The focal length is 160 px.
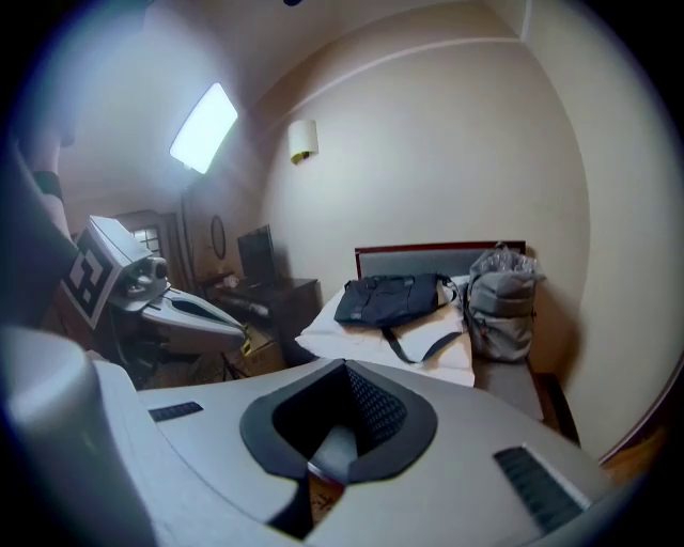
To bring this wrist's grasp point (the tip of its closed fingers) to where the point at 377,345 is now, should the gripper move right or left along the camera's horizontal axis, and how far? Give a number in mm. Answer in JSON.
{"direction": "right", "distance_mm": 155}

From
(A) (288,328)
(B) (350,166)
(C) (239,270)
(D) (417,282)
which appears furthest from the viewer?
(C) (239,270)

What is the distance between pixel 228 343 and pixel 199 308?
0.060m

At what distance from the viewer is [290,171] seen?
1.157m

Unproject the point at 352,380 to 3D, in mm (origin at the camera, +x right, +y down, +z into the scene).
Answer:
(7, 66, 93)

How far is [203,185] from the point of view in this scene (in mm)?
2424

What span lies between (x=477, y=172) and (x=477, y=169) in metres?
0.016

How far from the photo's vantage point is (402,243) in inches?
32.77

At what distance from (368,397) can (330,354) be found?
65.9 cm

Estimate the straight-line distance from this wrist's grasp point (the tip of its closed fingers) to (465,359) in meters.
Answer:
0.507

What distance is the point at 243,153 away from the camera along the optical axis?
1470mm

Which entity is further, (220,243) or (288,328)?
(220,243)

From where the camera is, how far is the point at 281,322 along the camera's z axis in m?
1.054

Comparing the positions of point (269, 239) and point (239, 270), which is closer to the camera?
point (269, 239)

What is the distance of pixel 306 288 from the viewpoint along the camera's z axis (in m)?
1.200

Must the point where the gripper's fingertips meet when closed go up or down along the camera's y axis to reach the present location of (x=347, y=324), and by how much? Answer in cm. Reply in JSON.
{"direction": "down", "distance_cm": 15.1}

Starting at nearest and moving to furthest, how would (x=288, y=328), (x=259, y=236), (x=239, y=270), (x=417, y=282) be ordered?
(x=417, y=282) → (x=288, y=328) → (x=259, y=236) → (x=239, y=270)

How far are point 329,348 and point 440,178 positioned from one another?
0.966 m

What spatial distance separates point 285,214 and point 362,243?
2.548 ft

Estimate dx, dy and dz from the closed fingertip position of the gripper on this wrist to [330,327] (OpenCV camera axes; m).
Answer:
(-0.047, 0.188, 0.658)

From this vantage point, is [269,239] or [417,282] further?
[269,239]

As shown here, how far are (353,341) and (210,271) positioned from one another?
3621mm

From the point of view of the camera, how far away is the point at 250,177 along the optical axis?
149.9 centimetres

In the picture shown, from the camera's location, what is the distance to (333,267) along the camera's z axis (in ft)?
3.760

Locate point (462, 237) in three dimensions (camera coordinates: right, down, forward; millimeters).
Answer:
(576, -193, 660)

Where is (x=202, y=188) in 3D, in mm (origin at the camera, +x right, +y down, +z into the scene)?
(-2886, -1853, 2483)

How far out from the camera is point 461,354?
15.79 inches
